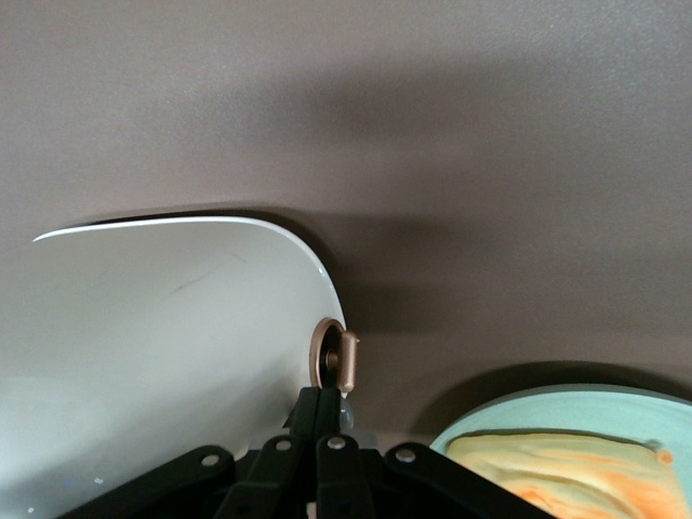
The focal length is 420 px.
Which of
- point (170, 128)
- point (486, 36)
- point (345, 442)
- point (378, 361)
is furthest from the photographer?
point (378, 361)

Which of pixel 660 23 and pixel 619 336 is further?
pixel 619 336

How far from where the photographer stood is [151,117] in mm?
227

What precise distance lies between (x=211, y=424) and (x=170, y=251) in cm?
8.6

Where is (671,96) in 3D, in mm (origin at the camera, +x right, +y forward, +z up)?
(122, 157, 62)

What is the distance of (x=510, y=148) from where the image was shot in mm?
181

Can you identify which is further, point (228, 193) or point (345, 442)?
point (228, 193)

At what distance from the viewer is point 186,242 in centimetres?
19.7

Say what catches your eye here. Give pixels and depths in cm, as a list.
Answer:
- bronze button [332, 356]: 19.3 cm

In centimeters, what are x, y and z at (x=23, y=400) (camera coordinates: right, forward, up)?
(-9.2, 11.6, -3.9)

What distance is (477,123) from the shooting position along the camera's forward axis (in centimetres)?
18.0

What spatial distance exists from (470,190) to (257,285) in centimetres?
10.6

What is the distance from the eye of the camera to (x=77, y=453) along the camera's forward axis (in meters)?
0.112

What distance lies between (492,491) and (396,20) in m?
0.173

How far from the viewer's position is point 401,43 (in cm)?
17.6

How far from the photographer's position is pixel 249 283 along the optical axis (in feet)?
0.577

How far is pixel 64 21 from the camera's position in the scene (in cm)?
21.9
